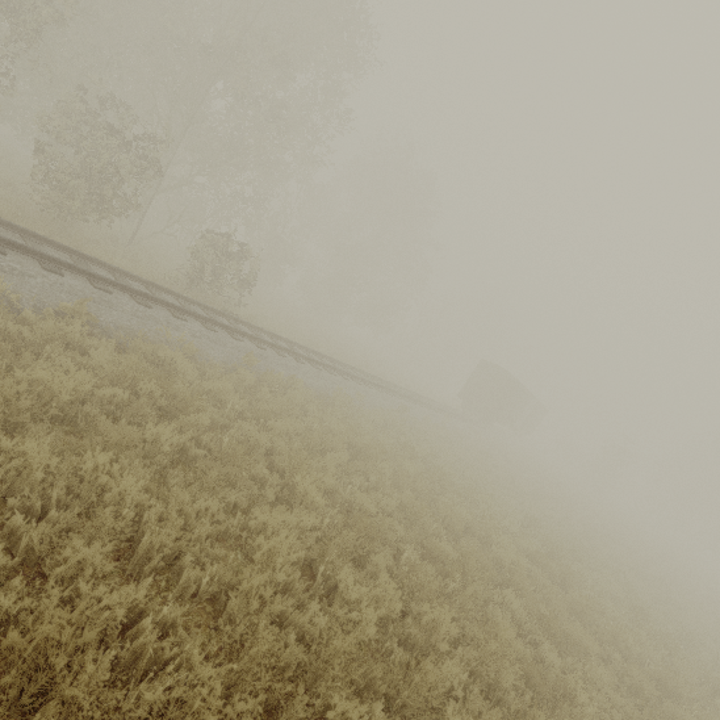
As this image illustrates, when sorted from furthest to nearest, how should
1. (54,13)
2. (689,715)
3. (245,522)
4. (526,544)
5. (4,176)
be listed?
(4,176) → (54,13) → (526,544) → (689,715) → (245,522)

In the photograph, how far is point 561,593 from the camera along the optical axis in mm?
10076

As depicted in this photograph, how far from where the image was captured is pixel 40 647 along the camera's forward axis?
2.85 m

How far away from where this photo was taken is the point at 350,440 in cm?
1131

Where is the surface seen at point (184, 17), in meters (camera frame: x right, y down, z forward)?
(-6.69, -13.10, 16.54)

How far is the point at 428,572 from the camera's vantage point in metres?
7.06

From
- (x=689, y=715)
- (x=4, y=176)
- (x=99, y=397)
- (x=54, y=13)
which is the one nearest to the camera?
(x=99, y=397)

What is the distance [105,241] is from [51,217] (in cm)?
339

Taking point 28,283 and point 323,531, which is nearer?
point 323,531

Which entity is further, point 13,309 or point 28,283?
point 28,283

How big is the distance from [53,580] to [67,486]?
4.01 feet

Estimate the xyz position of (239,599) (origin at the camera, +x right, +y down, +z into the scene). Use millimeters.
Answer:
(-1224, 2463, 4318)

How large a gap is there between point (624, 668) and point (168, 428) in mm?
9766

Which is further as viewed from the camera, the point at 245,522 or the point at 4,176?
the point at 4,176

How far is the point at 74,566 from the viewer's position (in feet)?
12.1

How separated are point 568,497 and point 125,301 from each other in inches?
1058

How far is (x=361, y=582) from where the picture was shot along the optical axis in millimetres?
5939

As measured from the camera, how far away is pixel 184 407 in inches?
287

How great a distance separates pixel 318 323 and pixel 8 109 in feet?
75.0

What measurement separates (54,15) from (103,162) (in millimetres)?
3723
